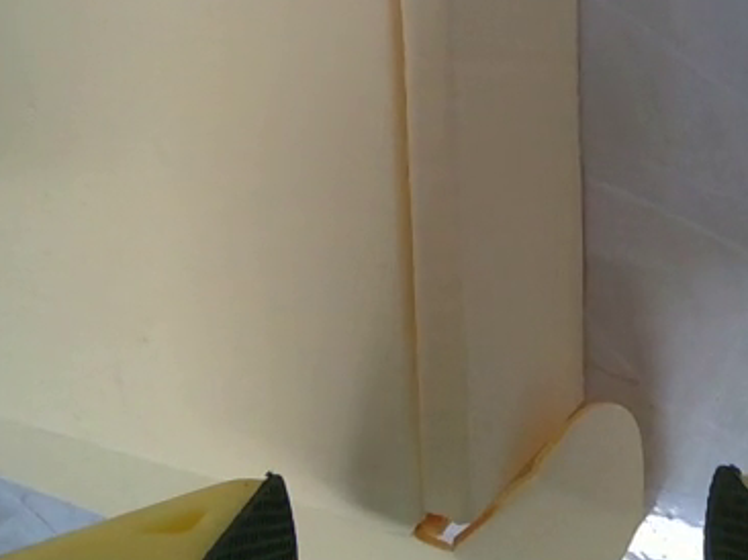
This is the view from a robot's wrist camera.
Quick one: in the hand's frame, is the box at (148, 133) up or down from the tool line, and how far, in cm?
Move the gripper 3.4 cm up.
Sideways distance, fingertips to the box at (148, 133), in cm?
Best guess: 4.8 cm left.
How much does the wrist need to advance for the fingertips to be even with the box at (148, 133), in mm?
Looks like 35 mm.
